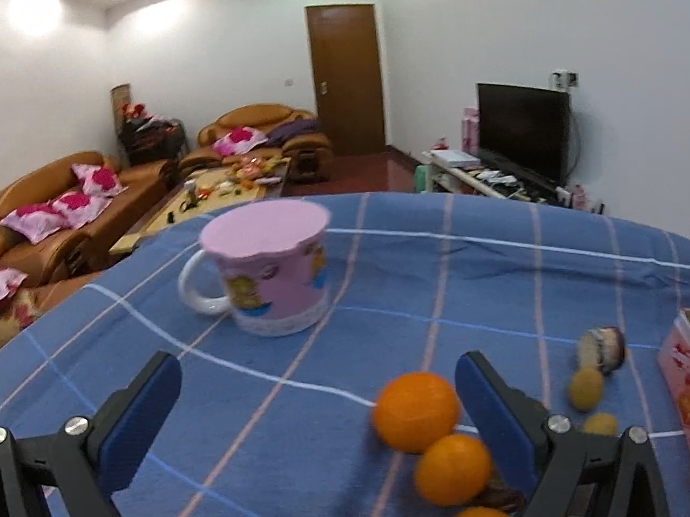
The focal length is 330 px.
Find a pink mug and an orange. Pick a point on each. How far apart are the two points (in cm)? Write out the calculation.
Pink mug: at (265, 248), depth ≈ 21.6 cm
Orange: at (454, 470), depth ≈ 11.4 cm
Offset across the image ≈ 13.7 cm
Depth offset = 21.6 − 11.4 = 10.2 cm
Total distance = √(offset across the image² + depth offset²) = √(13.7² + 10.2²) = 17.1 cm
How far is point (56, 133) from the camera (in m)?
2.457
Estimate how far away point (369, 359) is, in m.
0.222
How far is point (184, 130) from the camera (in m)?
3.777
